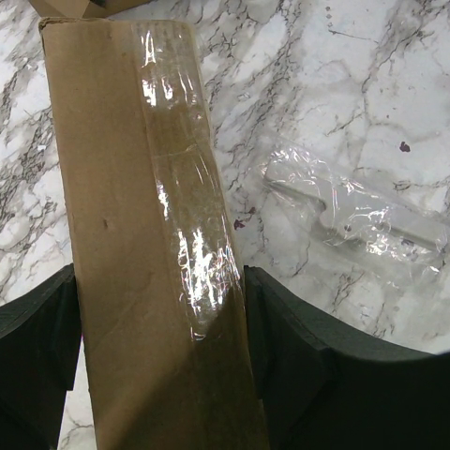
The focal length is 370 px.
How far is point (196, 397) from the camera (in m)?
0.127
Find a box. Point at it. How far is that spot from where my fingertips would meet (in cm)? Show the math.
Where the fingertips would meet: pixel (166, 276), depth ≈ 14.9 cm
Box: pixel (156, 266), depth ≈ 13.4 cm
Forward = object depth - fingertip depth = 13.4 - 14.9 = -1.5 cm
Right of the fingertips ≈ -0.3 cm
Down from the fingertips ≈ -0.5 cm
Straight-line distance = √(forward² + right² + down²) = √((-1.5)² + (-0.3)² + (-0.5)²) = 1.6 cm
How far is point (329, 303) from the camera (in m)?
0.294
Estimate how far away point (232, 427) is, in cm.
12.7
